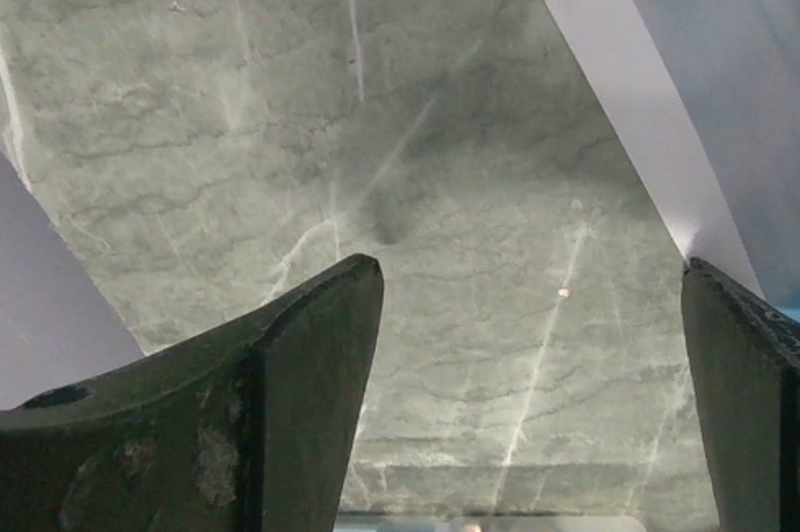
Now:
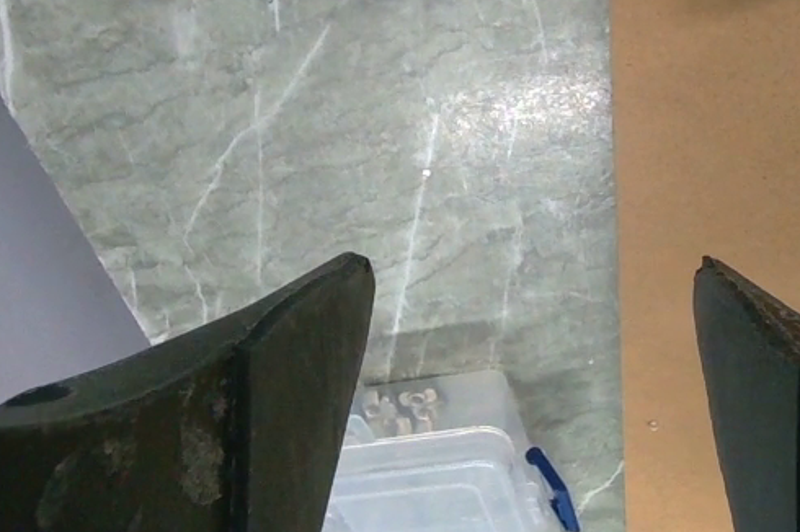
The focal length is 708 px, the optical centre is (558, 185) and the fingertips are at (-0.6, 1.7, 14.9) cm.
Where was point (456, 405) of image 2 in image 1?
out of view
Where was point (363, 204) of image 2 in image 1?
[473, 323]
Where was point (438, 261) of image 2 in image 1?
[569, 395]
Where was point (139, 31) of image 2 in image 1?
[175, 95]
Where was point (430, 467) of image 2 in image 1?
out of view
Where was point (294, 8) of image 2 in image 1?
[385, 72]
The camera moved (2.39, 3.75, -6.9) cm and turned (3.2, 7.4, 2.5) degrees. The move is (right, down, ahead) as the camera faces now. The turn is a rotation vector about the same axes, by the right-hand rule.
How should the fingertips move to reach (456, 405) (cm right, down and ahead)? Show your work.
Match in image 1: out of view, so can't triangulate
Depth by eye ~ 27.4 cm
Right of the camera = (x - centre x) * depth / focal length = (456 - 558) * 27.4 / 708 = -3.9 cm
Down from the camera = (y - centre y) * depth / focal length = (405 - 185) * 27.4 / 708 = 8.5 cm
Offset = (right, down, depth) - fingertips = (-3.9, 8.5, 27.4) - (-0.6, 1.7, 14.9) = (-3.3, 6.8, 12.5) cm
Between the fingers? no
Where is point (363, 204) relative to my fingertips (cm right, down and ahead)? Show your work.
Match in image 1: (473, 323)
Lens distortion: small
Without the rotation = (473, 323) rotated by (-3.2, -7.4, -2.5) degrees = (384, 374)
Parallax in y = 374 - 204 = 170 px
Pixels from centre = 374 - 185 = 189 px
Depth = (focal length * move down - pixels from centre * move ahead) / parallax = (708 * 3.75 - 189 * (-6.9)) / 170 = (2655 - (-1304.1)) / 170 = 3959.1 / 170 = 23.3 cm
Right of the camera = (x - centre x) * depth / focal length = (363 - 558) * 23.3 / 708 = -6.4 cm
Down from the camera = (y - centre y) * depth / focal length = (204 - 185) * 23.3 / 708 = 0.6 cm
Offset = (right, down, depth) - fingertips = (-6.4, 0.6, 23.3) - (-0.6, 1.7, 14.9) = (-5.8, -1.1, 8.4) cm
Between the fingers? no
